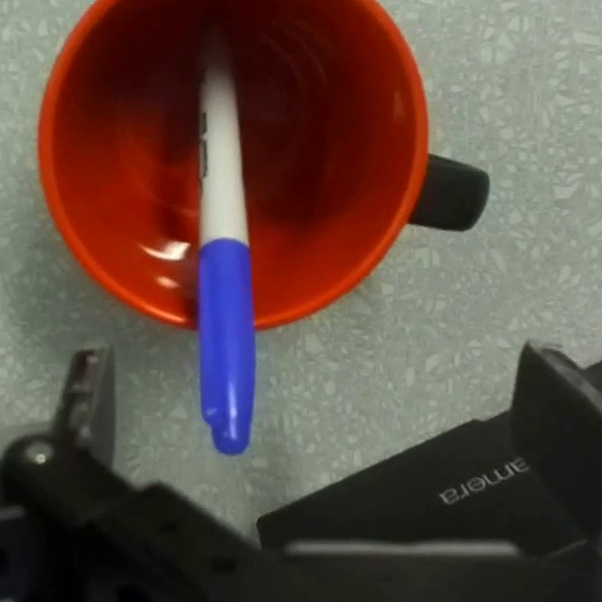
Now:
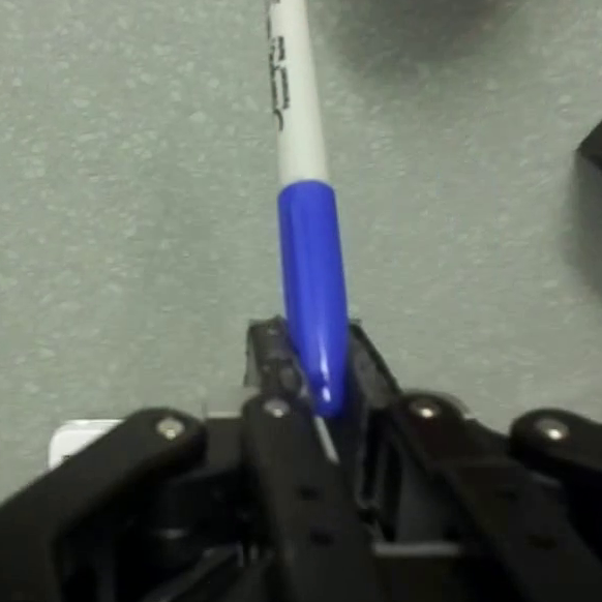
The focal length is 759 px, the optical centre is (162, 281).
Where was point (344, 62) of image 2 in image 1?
[13, 318]
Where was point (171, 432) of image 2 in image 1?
on the gripper
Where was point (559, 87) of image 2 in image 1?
[253, 446]
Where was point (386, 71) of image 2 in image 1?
[59, 348]
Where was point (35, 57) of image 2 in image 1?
out of view
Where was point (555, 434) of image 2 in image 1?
on the gripper
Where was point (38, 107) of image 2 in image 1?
out of view
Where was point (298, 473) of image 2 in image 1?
on the gripper
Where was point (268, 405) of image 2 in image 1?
on the gripper
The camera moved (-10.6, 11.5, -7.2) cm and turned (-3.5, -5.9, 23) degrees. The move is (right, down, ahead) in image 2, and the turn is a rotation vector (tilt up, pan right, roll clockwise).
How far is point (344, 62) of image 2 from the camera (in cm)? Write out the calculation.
Same point in image 1: (13, 318)
Lens distortion: small
With the camera's turn undone = (13, 318) rotated by (3.5, 5.9, -23) degrees = (108, 312)
Parallax in y = 312 - 62 = 250 px
Pixels from centre = 312 - 281 = 31 px
Depth = (focal length * move down - pixels from centre * move ahead) / parallax = (759 * 11.5 - 31 * (-7.2)) / 250 = (8728.5 - (-223.2)) / 250 = 8951.7 / 250 = 35.8 cm
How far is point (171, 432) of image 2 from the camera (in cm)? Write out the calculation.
Same point in image 1: it moves with the camera, so can't triangulate
Depth: about 11.8 cm
